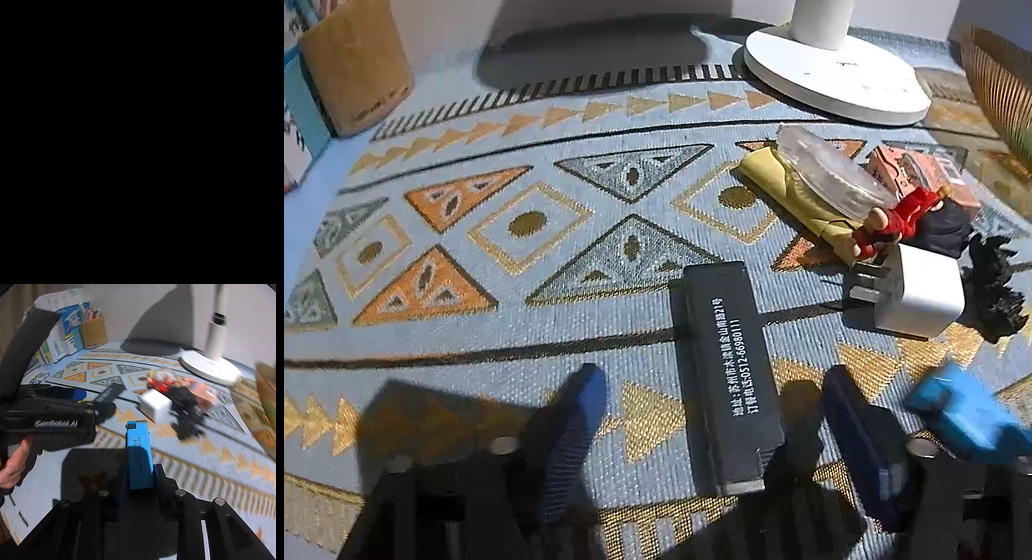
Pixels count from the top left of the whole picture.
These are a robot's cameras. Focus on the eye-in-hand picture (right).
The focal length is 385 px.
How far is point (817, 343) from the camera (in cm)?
13.6
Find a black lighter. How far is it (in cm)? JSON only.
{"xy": [726, 372], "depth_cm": 11.9}
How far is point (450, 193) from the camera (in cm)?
17.1
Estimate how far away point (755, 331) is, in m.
0.128
